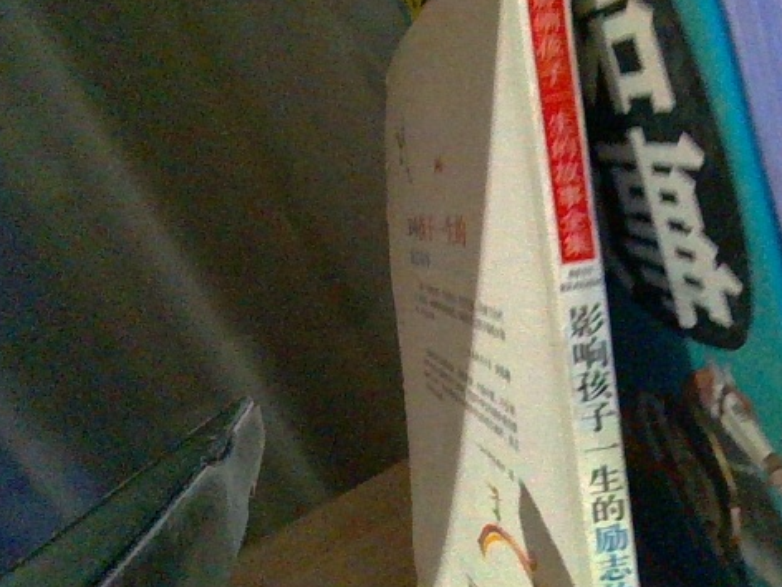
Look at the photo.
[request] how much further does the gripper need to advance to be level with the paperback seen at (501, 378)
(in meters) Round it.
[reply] ~0.04 meters.
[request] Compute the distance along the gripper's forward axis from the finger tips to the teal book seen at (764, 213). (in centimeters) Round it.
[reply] ~1 centimeter.
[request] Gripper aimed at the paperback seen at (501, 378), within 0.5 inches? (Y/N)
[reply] N.
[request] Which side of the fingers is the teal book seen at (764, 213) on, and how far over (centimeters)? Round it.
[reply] Right 3 centimeters.
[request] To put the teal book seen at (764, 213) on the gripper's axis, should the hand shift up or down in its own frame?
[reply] Move the gripper up.
